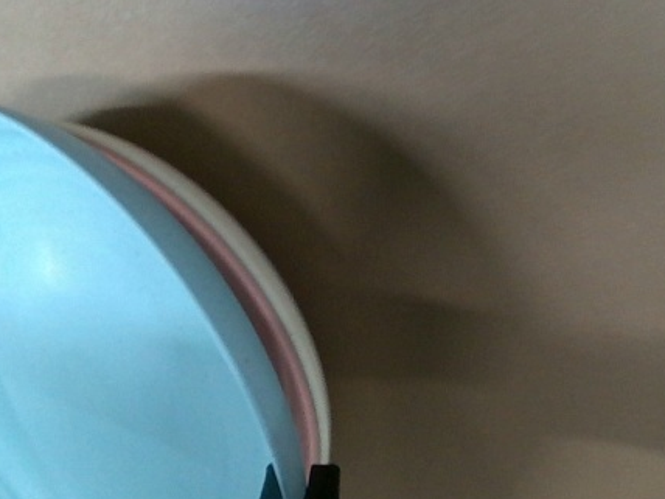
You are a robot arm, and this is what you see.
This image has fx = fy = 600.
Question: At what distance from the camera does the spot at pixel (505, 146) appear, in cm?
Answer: 15.8

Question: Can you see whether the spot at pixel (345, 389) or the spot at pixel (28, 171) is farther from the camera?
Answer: spot at pixel (345, 389)

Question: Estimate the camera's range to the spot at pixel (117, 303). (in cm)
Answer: 19.9

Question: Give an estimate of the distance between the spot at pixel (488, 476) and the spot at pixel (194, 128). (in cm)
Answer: 15.6

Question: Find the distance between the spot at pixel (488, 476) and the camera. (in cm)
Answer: 20.5

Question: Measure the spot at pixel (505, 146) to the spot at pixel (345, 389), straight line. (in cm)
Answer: 10.7

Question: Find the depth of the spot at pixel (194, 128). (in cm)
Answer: 20.3

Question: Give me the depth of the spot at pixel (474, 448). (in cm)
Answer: 20.3

